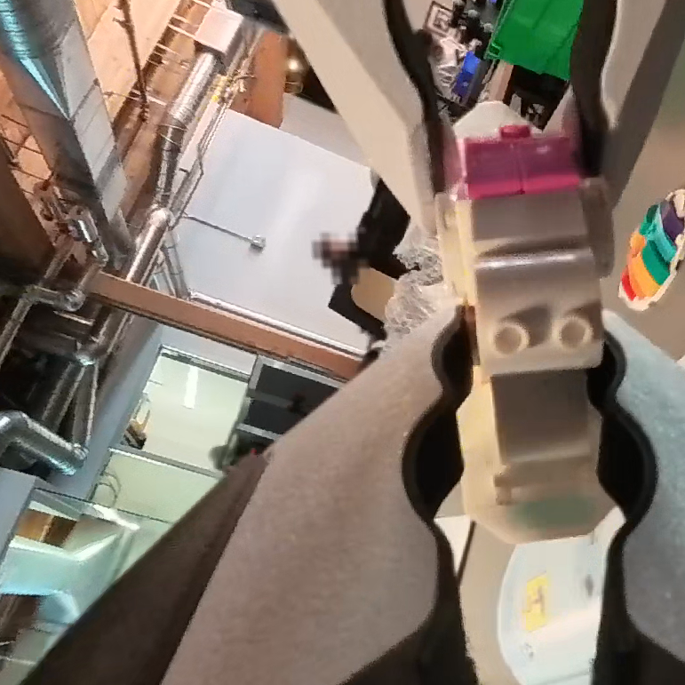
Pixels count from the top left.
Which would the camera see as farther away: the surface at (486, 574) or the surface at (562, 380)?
surface at (486, 574)
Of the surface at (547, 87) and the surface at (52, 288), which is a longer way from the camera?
surface at (52, 288)
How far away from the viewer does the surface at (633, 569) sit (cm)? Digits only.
7.1
